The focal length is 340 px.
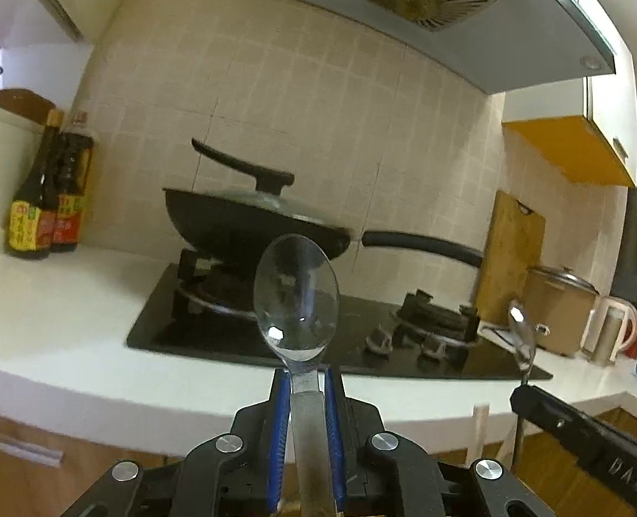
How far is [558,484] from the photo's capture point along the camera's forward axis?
0.568 meters

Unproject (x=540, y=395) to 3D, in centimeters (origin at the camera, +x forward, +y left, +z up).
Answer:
(15.0, -12.8, -7.4)

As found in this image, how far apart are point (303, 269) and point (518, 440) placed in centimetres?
18.4

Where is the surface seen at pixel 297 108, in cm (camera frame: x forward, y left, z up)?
(79.4, 5.0, 38.1)

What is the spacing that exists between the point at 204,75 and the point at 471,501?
2.890 feet

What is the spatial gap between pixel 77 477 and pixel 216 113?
2.517 feet

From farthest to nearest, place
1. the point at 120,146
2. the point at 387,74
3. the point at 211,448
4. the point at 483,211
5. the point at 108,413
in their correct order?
the point at 483,211
the point at 387,74
the point at 120,146
the point at 108,413
the point at 211,448

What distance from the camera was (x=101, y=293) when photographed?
15.74 inches

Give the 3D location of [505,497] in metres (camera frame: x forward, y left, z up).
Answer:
(0.052, -0.043, -0.051)

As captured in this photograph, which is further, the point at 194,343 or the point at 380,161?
the point at 380,161

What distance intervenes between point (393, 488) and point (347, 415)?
1.16 inches

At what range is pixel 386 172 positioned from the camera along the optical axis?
896 millimetres

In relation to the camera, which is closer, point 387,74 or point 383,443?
point 383,443

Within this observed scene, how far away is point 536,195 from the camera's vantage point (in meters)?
1.108

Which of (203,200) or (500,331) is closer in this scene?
(203,200)

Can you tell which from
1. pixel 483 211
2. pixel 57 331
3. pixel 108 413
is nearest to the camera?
pixel 108 413

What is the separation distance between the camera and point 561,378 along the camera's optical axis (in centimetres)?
55.7

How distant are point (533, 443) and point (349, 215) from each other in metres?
0.689

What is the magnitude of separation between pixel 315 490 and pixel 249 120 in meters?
0.803

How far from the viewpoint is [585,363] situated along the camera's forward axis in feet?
2.540

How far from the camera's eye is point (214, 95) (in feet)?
2.377

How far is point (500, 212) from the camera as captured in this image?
1027 mm

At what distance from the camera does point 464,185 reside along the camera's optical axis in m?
0.986
